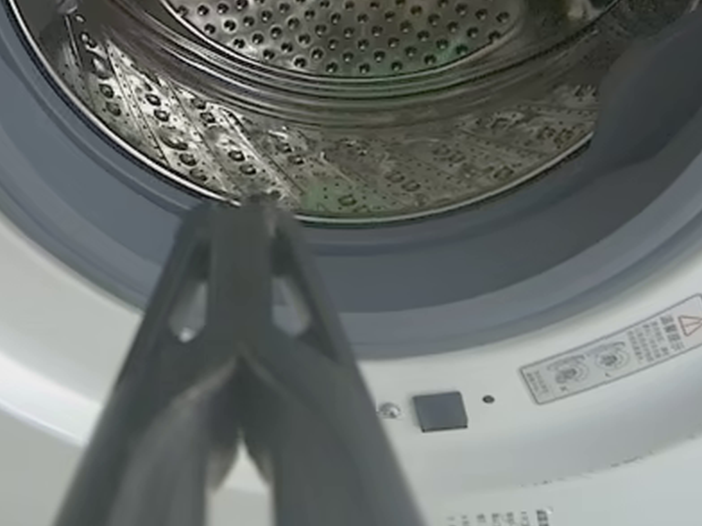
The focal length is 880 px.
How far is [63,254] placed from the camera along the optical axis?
380mm

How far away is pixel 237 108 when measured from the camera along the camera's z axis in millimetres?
724

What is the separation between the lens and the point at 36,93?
38.7 centimetres

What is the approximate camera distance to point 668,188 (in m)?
0.35

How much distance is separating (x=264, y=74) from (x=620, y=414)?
43.4 centimetres

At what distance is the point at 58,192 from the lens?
14.33 inches

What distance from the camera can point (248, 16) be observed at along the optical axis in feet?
2.31

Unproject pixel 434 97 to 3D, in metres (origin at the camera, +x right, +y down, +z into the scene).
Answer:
(0.069, -0.140, 0.751)

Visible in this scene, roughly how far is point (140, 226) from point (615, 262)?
7.97 inches

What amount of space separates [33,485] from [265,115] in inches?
14.82

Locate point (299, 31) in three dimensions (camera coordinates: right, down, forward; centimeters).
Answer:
(-4.2, -19.1, 71.5)

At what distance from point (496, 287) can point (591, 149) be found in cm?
7.8

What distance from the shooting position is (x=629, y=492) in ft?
1.40

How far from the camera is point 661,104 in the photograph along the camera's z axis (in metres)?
0.37

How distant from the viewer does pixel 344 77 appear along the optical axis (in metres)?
0.75

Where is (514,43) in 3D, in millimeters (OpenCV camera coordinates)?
(134, -182, 736)
